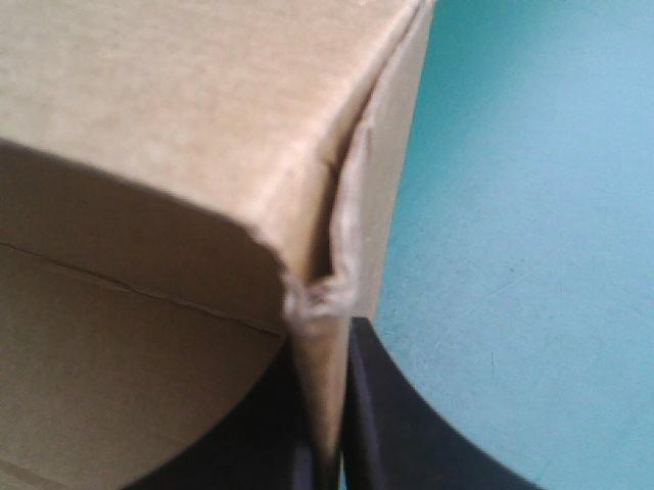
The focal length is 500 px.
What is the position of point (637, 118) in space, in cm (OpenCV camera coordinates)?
(21.2, -7.0, 34.8)

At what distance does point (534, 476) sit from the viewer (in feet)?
0.759

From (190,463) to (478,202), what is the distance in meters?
0.274

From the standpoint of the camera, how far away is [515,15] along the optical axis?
410 millimetres

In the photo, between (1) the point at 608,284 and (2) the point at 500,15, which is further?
(2) the point at 500,15

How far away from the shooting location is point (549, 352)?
26.2 centimetres

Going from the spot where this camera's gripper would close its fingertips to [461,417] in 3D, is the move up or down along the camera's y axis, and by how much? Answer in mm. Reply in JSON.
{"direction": "down", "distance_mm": 62}

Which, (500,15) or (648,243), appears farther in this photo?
(500,15)

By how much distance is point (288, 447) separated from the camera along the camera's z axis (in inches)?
2.70

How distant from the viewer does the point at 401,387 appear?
8.8cm

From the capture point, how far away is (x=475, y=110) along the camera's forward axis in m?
0.353

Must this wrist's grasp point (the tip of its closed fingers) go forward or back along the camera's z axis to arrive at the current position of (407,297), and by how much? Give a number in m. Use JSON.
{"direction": "forward", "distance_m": 0.156}

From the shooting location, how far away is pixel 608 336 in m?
0.266

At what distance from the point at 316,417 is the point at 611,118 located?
1.141 ft

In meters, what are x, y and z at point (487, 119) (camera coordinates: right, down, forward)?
(0.111, -0.070, 0.348)

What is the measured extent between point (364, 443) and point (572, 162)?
30.6 centimetres

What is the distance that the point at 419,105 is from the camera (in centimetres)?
35.5

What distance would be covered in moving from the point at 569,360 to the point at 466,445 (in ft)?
0.718

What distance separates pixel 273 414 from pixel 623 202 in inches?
11.96

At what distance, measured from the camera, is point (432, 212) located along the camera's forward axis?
0.307m

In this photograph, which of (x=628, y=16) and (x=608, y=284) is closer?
(x=608, y=284)

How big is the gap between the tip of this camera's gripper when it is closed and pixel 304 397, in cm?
3.9

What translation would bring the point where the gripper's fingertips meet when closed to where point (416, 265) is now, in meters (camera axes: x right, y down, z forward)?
(0.050, -0.007, 0.166)

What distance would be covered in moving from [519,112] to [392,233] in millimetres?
135

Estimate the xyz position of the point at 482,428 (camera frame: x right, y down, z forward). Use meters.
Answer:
(0.075, 0.099, 0.242)
